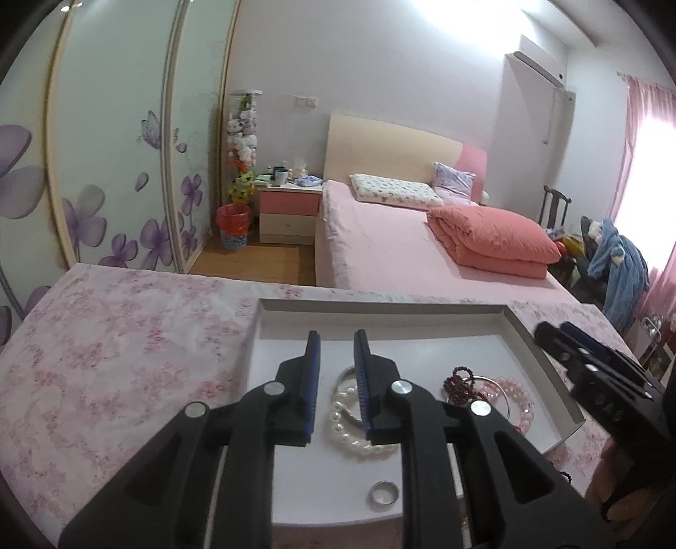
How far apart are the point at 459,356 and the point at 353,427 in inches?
6.01

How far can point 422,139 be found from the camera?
6.184ft

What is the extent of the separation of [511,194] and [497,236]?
174.7cm

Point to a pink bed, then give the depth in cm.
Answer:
(402, 249), 119.4 cm

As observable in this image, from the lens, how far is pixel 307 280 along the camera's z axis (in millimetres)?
1641

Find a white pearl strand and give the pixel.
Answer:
(351,439)

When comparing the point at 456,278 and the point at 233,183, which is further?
the point at 233,183

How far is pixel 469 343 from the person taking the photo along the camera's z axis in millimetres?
285

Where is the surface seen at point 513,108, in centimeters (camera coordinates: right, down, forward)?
(176.4, -166.9, 173.5)

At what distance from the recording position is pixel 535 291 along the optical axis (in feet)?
3.515

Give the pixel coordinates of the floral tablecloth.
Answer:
(106, 359)

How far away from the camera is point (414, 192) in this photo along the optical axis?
5.838 feet

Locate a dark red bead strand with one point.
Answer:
(461, 387)

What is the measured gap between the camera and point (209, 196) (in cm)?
179.2

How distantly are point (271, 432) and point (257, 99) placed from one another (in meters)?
2.226

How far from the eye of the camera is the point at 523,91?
5.295 feet

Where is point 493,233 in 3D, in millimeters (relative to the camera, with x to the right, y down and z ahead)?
(745, -201, 1065)

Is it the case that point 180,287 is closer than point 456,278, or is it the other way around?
point 180,287

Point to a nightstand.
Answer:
(290, 211)

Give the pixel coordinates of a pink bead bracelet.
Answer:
(518, 393)

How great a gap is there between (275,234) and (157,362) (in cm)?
179.4

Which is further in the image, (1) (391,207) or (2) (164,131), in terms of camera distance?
(1) (391,207)

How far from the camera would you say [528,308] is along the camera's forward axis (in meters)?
0.371
